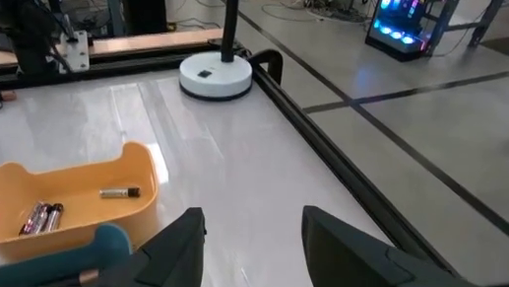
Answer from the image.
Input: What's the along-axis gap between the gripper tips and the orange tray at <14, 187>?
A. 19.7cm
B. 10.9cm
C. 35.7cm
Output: A. 19.7cm
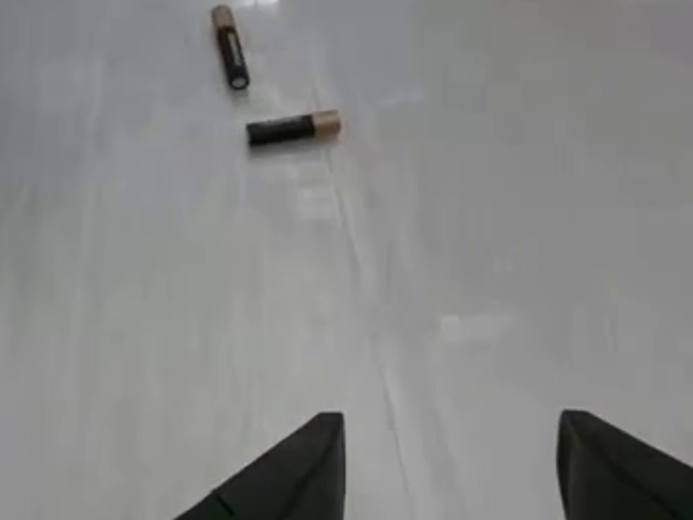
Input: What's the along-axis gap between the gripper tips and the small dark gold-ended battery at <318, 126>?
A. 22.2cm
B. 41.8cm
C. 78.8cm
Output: A. 22.2cm
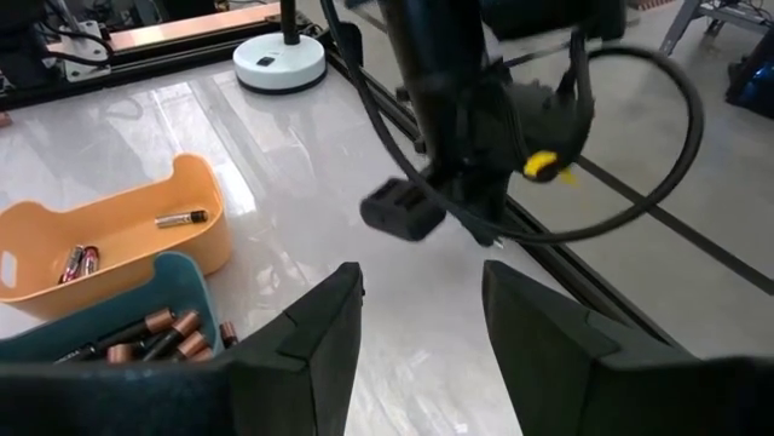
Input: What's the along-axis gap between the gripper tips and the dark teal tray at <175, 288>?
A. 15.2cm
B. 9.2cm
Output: A. 15.2cm
